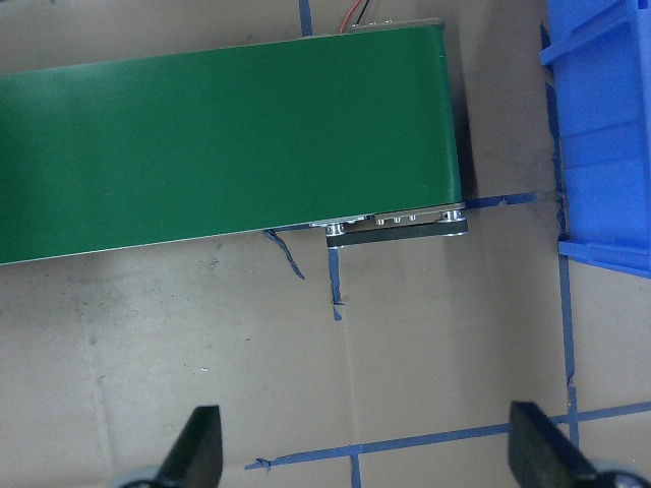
Prompt: Compute the lateral displacement of the blue bin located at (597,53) from the center of the fingertips.
A) 21.3 cm left
B) 21.3 cm right
Response: B) 21.3 cm right

Prompt: Tell me how much farther the gripper must advance to line up with the blue bin.
A) 50.8 cm
B) 25.6 cm
C) 12.9 cm
D) 6.5 cm
Response: B) 25.6 cm

